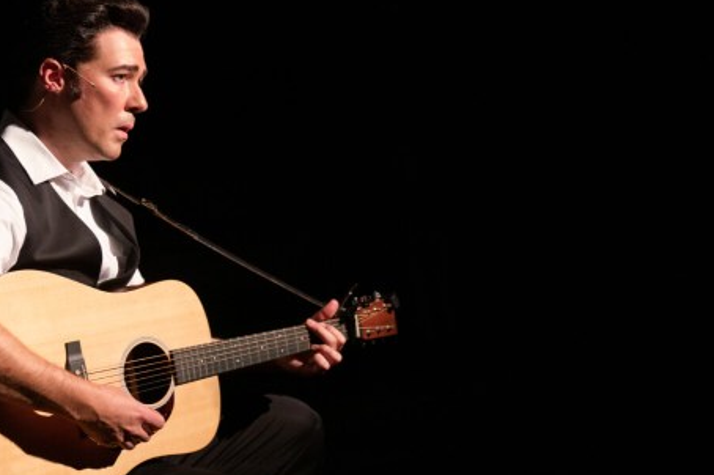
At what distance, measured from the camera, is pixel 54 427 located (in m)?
1.79

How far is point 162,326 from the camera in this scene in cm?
215

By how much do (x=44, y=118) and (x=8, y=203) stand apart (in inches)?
17.3

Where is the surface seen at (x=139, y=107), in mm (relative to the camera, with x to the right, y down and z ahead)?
(-611, -362, 2384)

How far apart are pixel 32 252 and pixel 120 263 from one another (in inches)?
16.6

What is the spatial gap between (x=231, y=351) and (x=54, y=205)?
0.58 m

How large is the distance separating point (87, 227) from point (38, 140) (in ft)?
0.85

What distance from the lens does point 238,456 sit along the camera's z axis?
7.86ft

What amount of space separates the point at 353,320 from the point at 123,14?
3.66 feet

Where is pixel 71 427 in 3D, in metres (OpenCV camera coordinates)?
(-0.62, 0.41, 1.82)

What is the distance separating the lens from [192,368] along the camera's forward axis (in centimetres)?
214

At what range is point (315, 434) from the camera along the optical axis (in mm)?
2602

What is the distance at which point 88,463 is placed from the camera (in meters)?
1.85

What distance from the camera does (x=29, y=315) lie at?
6.05 feet

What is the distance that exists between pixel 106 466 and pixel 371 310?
104cm

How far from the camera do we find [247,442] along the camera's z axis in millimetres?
2430

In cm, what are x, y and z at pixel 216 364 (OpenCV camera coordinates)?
(-37, 33, 219)

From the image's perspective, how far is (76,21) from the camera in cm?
231
